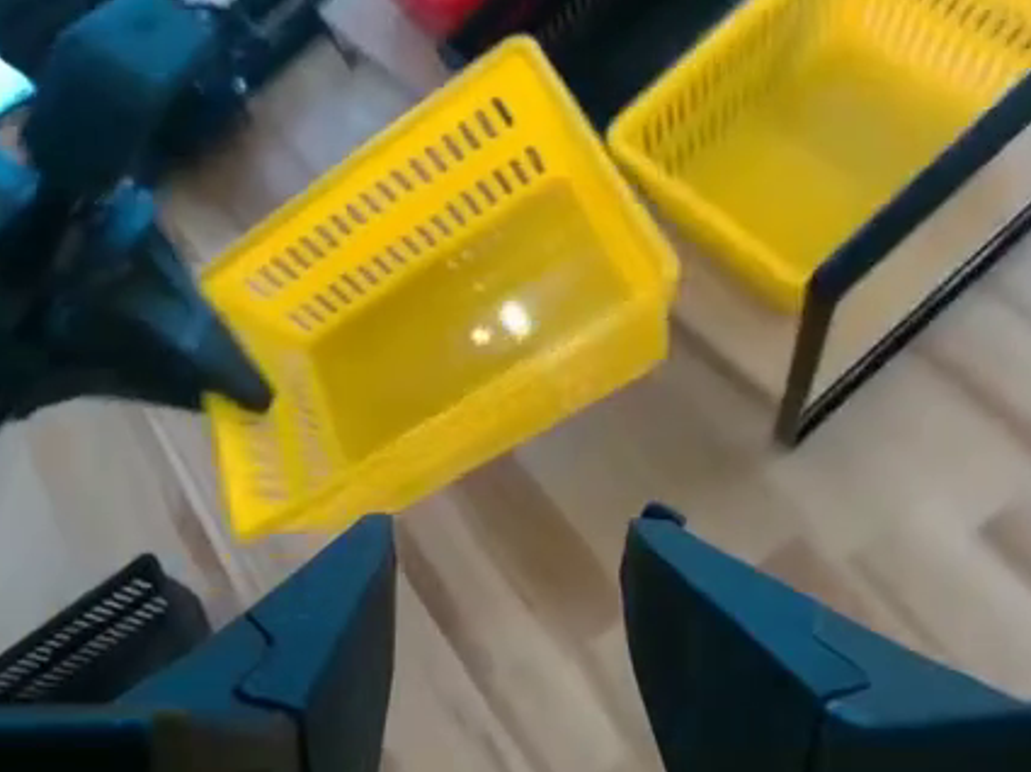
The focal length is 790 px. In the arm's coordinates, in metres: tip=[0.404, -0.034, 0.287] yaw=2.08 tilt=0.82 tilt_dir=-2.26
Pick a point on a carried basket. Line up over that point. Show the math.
Carried basket: pixel (450, 287)
Where the gripper would land: (694, 674)
Gap right in the image ≈ -0.068 m
Gap up in the image ≈ 0.141 m
Image right, in the arm's axes = (cos(yaw), sin(yaw)) = (cos(2.08), sin(2.08)) = (-0.487, 0.873)
Image up, in the arm's axes = (-sin(yaw), cos(yaw)) = (-0.873, -0.487)
Move = gap right × image right + gap up × image up = -0.068 × (-0.487, 0.873) + 0.141 × (-0.873, -0.487) = (-0.090, -0.128) m
New position = tip + move = (0.404, -0.034) + (-0.090, -0.128) = (0.314, -0.162) m
Length of the move = √((-0.090)² + (-0.128)²) = 0.156 m
Lined up to begin with (within 0.02 m)? 0.156 ≥ 0.02, so no
